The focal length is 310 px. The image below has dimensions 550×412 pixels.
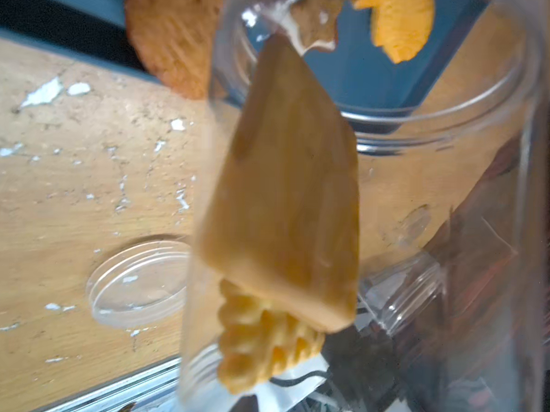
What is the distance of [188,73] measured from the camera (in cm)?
13.6

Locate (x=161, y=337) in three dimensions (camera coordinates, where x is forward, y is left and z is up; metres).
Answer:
(0.293, 0.096, -0.110)

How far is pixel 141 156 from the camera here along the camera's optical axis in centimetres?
17.1

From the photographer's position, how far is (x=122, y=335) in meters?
0.261

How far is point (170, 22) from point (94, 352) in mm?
233

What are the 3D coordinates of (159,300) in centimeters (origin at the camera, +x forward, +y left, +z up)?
(25.4, 8.3, -6.8)

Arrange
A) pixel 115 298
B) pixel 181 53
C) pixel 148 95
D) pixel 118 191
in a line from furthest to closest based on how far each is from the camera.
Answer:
1. pixel 115 298
2. pixel 118 191
3. pixel 148 95
4. pixel 181 53

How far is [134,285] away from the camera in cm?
23.0

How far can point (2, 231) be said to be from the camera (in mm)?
165

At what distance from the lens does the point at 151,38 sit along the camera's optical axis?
125mm

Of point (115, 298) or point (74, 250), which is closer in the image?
point (74, 250)

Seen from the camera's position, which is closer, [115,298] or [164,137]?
[164,137]

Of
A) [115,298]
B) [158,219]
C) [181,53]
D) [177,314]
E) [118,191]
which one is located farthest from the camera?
[177,314]

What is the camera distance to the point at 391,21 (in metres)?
0.170

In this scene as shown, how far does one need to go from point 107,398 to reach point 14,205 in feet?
0.726

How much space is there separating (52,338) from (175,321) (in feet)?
0.270

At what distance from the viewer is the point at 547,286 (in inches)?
17.42

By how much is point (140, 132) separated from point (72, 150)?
1.05 inches

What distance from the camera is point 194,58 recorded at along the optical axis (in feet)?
0.436

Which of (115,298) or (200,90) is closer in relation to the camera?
(200,90)

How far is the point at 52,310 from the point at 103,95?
0.133 metres

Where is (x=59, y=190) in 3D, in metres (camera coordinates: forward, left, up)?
(0.165, 0.092, 0.005)

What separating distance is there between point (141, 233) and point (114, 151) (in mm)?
56
